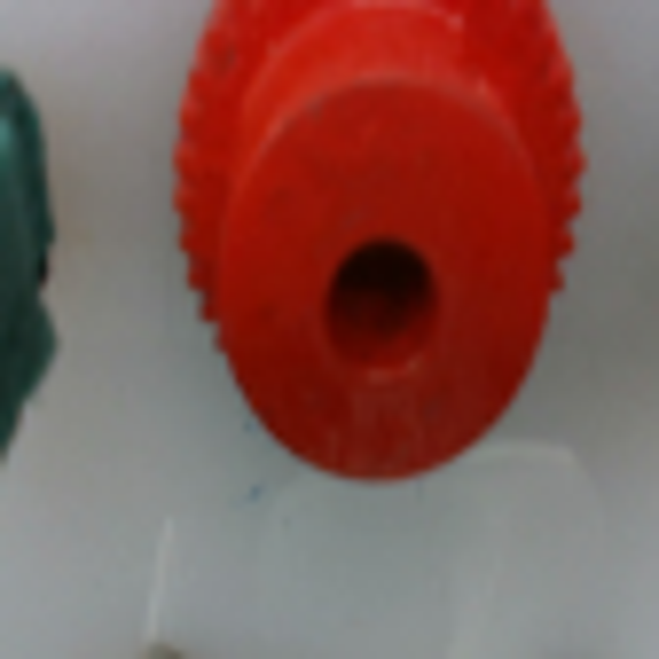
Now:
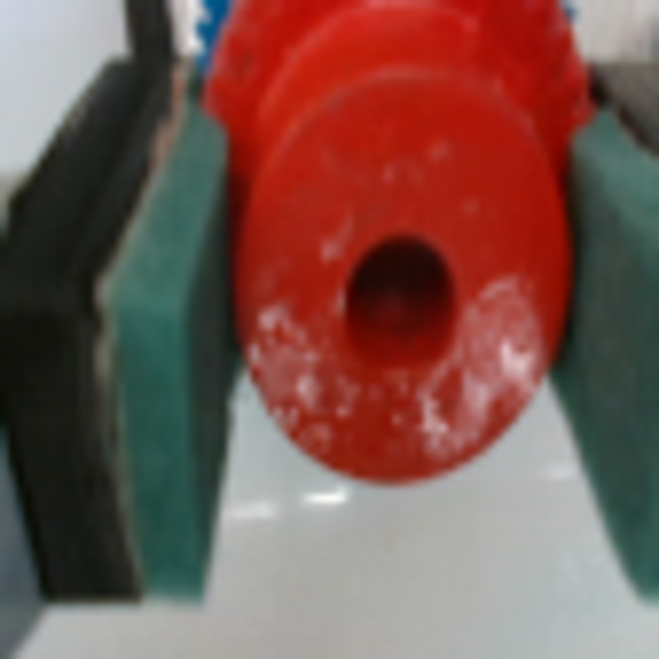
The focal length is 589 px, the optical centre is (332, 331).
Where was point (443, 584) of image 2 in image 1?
out of view
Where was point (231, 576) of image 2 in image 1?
out of view
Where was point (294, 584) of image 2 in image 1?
out of view
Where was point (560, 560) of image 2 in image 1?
out of view
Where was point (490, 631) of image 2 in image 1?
out of view
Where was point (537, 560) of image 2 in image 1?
out of view
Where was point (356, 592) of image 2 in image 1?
out of view
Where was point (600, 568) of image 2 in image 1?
out of view
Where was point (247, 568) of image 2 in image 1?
out of view
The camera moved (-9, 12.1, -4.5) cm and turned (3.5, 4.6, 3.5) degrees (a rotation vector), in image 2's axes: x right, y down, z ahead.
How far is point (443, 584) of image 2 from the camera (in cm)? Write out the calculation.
In image 1: out of view, so can't triangulate
Depth by eye ≈ 40.0 cm
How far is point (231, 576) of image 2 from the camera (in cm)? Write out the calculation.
In image 1: out of view, so can't triangulate
Depth by eye ≈ 40.3 cm
